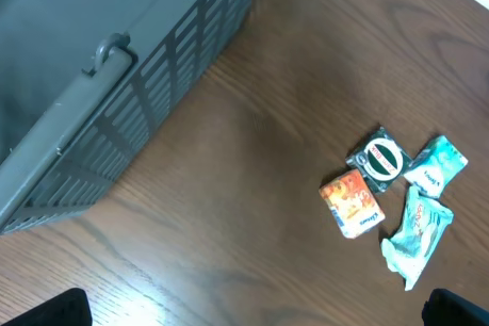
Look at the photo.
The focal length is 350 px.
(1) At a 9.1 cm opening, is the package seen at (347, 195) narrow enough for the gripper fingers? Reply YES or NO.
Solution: YES.
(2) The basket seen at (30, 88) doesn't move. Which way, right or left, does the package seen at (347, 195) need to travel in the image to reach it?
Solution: left
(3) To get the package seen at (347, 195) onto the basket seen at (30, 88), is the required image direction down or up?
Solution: up
